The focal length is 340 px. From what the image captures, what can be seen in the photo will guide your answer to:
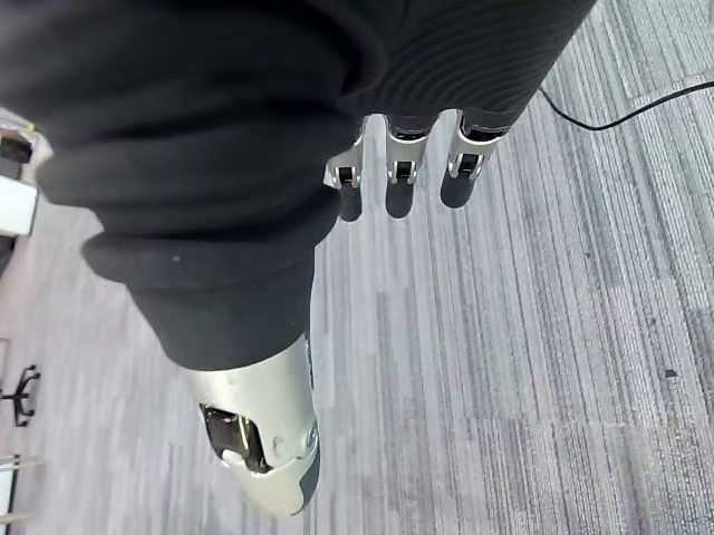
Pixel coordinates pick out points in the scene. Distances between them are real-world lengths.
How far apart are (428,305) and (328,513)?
0.499 meters

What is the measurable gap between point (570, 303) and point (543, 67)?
0.534m

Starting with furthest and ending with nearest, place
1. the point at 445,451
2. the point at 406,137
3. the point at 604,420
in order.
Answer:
the point at 445,451 → the point at 604,420 → the point at 406,137

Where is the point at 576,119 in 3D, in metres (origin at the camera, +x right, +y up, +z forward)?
(0.373, 0.263, 0.548)

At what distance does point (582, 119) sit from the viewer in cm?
54.1

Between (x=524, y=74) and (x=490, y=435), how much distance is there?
0.597 metres

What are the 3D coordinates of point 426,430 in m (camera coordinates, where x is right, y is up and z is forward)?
(0.145, -0.277, 0.621)

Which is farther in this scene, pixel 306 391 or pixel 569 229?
pixel 569 229

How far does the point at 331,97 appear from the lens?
5.2cm

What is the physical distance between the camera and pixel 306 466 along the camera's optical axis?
80 millimetres

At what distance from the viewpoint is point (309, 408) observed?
7.8cm

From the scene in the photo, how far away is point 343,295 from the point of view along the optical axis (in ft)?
2.640

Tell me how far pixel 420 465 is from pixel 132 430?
1.364 meters

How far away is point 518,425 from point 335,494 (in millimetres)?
423

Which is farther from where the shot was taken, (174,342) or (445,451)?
(445,451)

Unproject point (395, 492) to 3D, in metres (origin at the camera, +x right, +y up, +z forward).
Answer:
(0.090, -0.401, 0.638)

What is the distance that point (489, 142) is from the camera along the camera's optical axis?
124mm

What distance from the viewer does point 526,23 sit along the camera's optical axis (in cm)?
5.6

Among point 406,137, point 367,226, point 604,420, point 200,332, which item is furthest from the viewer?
point 367,226

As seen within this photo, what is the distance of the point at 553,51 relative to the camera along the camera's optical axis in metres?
0.066

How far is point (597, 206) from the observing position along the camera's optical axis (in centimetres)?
50.6

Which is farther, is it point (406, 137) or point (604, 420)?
point (604, 420)

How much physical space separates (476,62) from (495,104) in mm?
20
